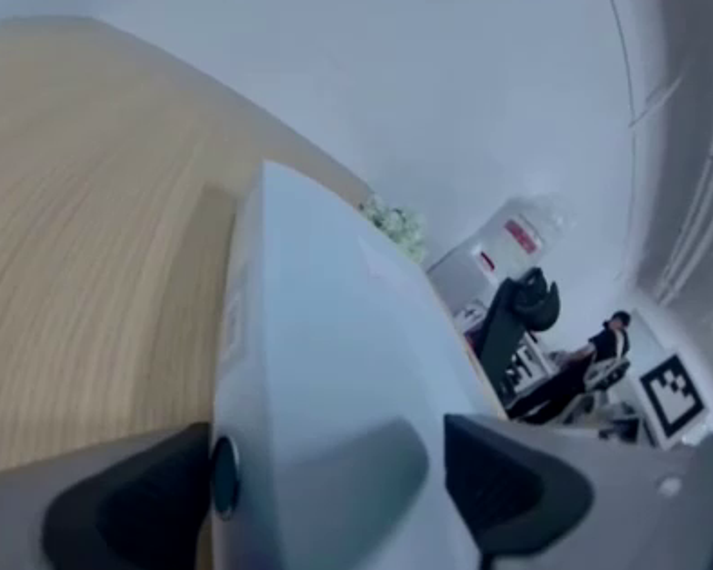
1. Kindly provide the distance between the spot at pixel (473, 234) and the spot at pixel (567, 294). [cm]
200.6 cm
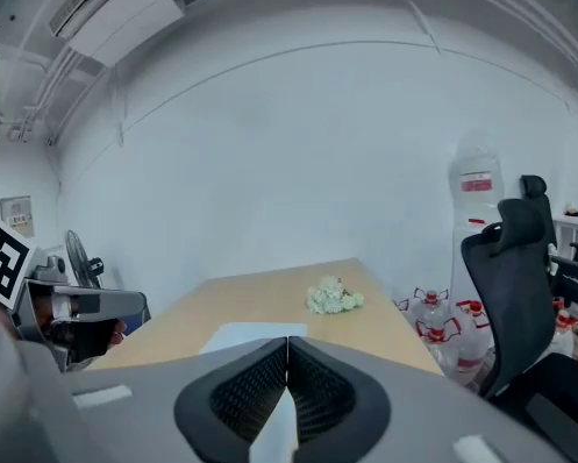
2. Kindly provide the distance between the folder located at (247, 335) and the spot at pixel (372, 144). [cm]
112.2 cm
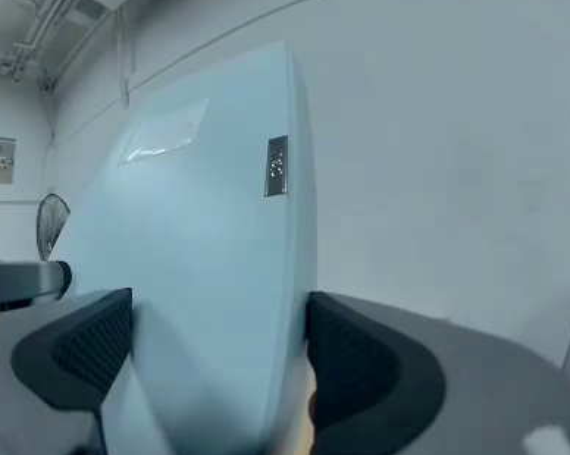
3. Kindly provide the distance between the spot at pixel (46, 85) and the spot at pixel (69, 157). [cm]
164.6 cm
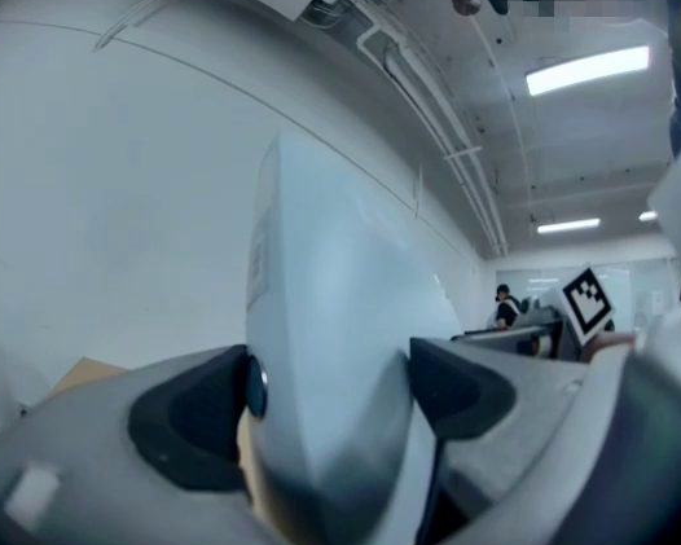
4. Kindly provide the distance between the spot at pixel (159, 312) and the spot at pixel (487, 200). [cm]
363.4 cm
